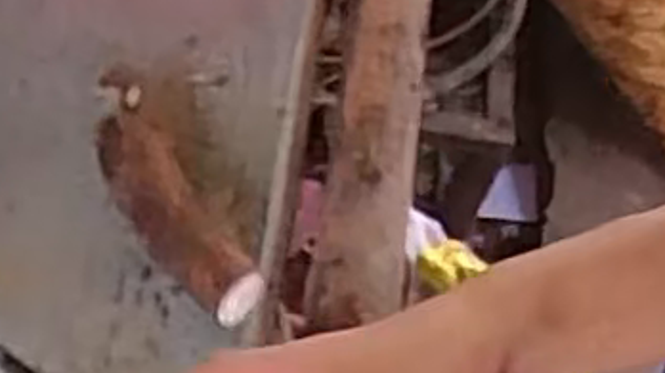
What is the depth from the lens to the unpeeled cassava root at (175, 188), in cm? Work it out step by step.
Opposite edges: (102, 81), (253, 320)
True size across the view ≈ 15.1 cm
Apparent size = √((253 - 102)² + (320 - 81)²) = 283 px
Focal length ≈ 1250 px
Distance from the camera = focal length × true size / apparent size = 1250 × 15.1 / 283 = 66.7 cm
